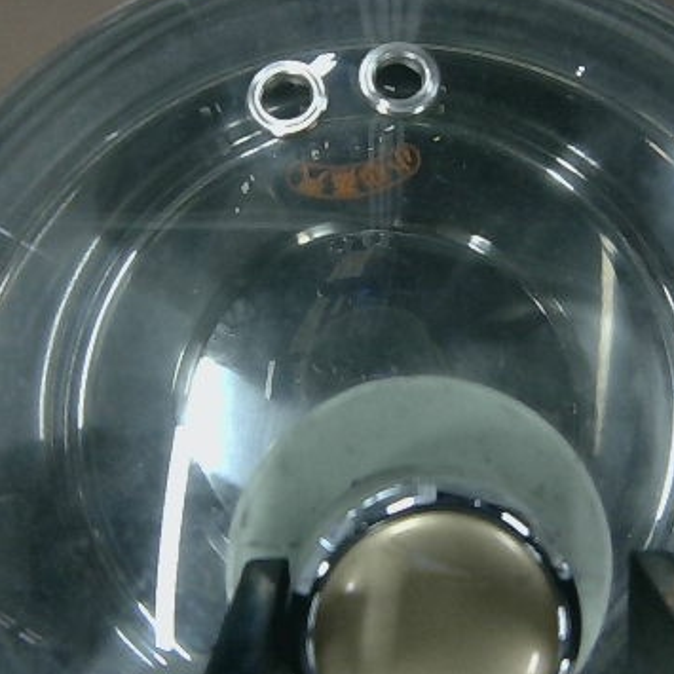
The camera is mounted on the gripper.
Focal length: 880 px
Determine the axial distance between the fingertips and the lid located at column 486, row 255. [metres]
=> 0.059 m
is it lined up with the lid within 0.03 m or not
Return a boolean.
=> False
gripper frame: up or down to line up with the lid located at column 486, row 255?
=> Up
